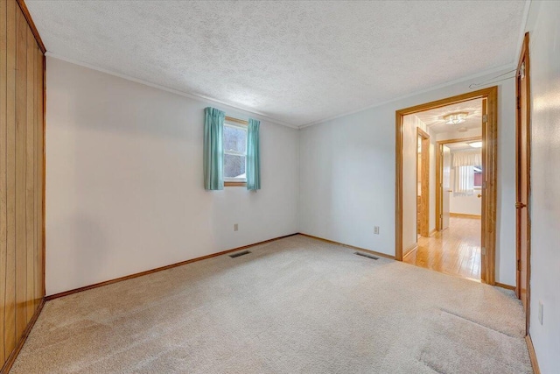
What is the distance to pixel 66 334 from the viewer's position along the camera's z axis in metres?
1.53

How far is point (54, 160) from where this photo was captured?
202cm

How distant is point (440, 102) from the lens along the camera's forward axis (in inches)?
105

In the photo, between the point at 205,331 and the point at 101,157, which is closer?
the point at 205,331

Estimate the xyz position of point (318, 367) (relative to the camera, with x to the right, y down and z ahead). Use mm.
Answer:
(227, 1053, 1245)

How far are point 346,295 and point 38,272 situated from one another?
9.00ft

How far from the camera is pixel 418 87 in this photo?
2.70 m

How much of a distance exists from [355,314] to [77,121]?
10.4 ft

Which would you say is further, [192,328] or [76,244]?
[76,244]

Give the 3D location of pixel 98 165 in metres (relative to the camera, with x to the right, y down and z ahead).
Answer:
(-1.91, -0.22, 2.24)

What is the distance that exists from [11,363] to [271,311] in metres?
1.61

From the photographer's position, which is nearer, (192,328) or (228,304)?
(192,328)

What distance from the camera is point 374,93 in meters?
2.89

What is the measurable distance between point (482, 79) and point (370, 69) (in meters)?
1.27

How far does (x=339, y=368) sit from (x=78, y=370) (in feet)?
4.97

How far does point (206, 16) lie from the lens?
1.56 m

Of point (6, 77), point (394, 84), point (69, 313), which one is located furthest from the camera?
point (394, 84)

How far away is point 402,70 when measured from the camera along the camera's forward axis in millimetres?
2295

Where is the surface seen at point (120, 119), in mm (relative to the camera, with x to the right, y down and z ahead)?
(-1784, -753, 2381)

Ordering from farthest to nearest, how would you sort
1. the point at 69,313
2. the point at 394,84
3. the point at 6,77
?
the point at 394,84 → the point at 69,313 → the point at 6,77

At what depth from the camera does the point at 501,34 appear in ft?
5.72

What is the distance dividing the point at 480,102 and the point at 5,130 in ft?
16.3

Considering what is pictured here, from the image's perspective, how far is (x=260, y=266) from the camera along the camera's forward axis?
9.16ft
